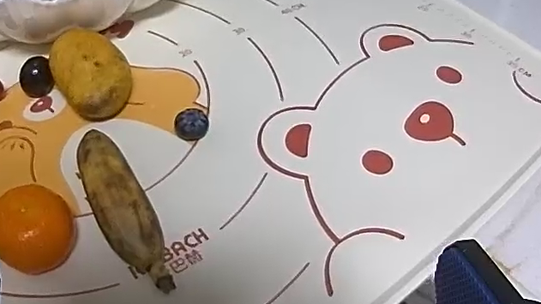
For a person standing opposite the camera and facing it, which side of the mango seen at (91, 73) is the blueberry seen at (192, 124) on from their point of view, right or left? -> left
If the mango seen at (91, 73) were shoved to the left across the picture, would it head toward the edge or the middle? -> the edge
